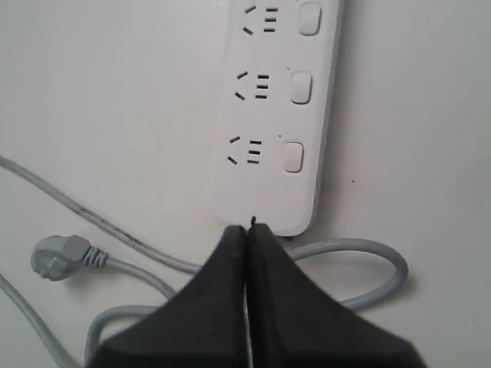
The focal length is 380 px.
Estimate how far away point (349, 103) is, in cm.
24.4
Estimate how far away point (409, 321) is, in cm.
23.2
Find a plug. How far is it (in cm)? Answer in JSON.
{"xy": [57, 257], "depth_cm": 28.1}
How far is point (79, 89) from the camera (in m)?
0.320
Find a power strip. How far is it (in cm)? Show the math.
Position in the image: (268, 115)
Edge pixels: (219, 107), (328, 120)
Size in pixels = sqrt((328 - 219)**2 + (120 - 107)**2) = 110 px
Actual size ~ 6.9 cm
Depth = focal length * actual size / size in pixels = 380 * 6.9 / 110 = 23.8 cm
